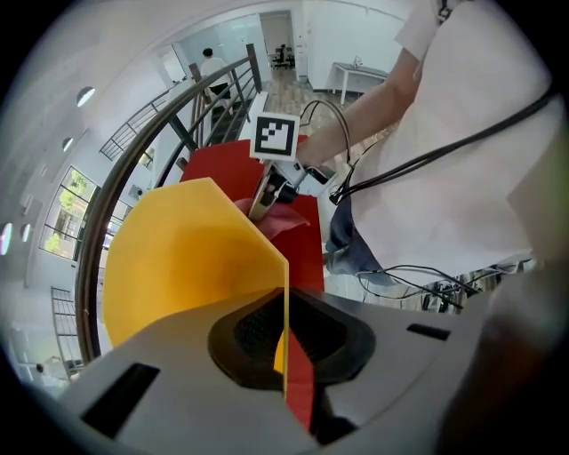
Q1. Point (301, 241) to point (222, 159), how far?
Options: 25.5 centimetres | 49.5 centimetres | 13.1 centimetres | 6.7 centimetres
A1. 49.5 centimetres

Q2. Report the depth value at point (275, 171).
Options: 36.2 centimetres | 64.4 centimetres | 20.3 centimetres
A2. 20.3 centimetres

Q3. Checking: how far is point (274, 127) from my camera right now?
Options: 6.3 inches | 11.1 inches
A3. 6.3 inches

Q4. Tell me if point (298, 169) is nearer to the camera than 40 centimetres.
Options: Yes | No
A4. Yes

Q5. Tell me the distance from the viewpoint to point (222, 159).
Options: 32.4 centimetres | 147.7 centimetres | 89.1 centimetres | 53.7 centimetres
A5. 53.7 centimetres

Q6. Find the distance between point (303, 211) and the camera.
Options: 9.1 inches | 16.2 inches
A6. 16.2 inches

